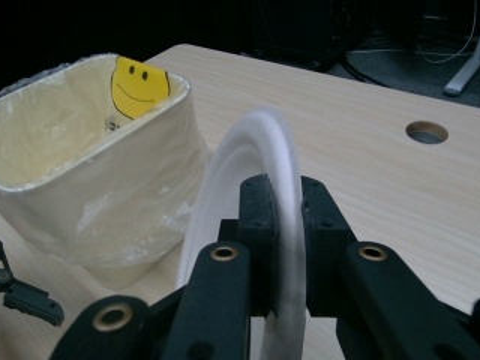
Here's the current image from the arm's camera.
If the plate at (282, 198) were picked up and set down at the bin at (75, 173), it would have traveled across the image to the left.
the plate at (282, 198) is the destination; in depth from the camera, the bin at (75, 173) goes closer
